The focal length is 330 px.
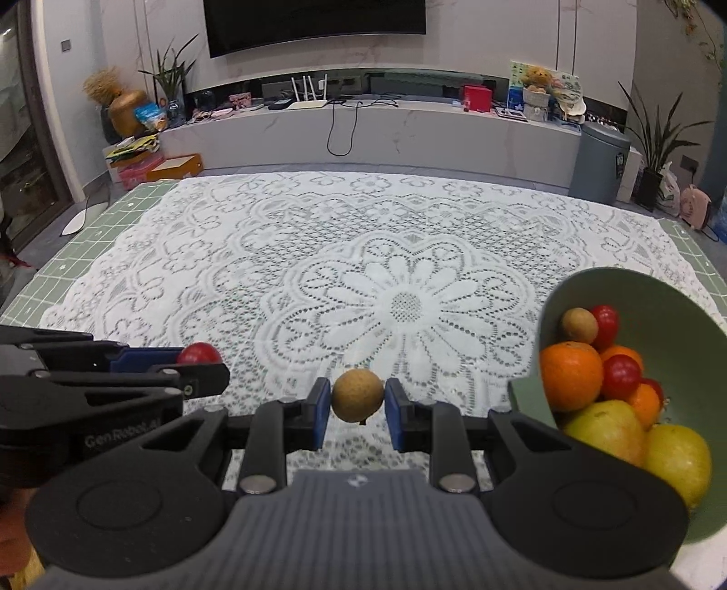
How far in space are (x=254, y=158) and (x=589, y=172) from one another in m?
1.723

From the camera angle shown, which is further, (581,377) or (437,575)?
(581,377)

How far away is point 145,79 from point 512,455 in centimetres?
268.3

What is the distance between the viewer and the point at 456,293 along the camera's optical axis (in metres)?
0.306

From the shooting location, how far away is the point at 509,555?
0.036 m

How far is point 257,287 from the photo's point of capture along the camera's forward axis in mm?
324

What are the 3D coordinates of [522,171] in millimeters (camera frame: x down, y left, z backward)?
(-666, -815, -1460)

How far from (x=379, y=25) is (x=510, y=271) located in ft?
5.357

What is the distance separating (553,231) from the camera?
1.256 ft

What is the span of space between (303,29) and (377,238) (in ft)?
5.511

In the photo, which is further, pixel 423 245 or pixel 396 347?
pixel 423 245

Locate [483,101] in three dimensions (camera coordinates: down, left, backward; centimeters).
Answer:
(-100.9, -61.7, -138.9)

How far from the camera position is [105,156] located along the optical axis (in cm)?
173.9

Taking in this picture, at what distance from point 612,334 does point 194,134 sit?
7.031ft

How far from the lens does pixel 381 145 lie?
5.085ft

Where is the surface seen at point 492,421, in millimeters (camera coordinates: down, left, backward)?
(31, -36, -82)

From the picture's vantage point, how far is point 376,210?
425 mm

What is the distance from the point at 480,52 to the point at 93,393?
1934 millimetres

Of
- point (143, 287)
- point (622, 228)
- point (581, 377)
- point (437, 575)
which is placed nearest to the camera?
point (437, 575)

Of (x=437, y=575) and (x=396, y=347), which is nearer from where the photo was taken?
(x=437, y=575)

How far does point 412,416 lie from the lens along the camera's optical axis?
0.101m

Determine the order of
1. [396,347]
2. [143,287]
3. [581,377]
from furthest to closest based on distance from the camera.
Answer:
[143,287] > [396,347] > [581,377]

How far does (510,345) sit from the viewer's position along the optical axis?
0.256m
